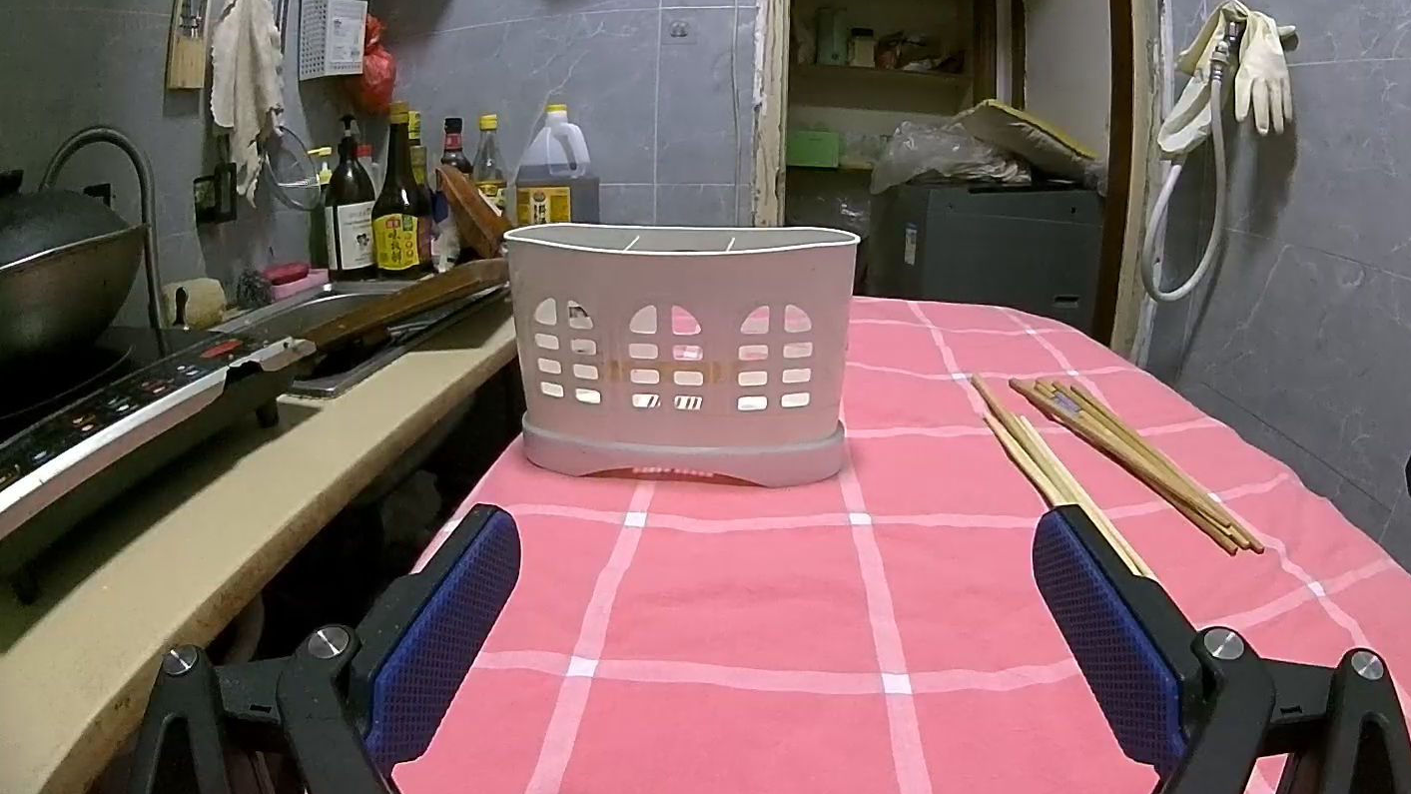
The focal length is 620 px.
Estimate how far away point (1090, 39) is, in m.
1.377
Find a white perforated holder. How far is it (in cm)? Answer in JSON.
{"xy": [675, 350], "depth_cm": 29.9}
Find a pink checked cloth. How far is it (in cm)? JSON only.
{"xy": [742, 724], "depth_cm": 16.4}
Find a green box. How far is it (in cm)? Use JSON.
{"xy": [808, 147], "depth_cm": 208.6}
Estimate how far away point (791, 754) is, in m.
0.153
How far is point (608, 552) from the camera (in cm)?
25.3
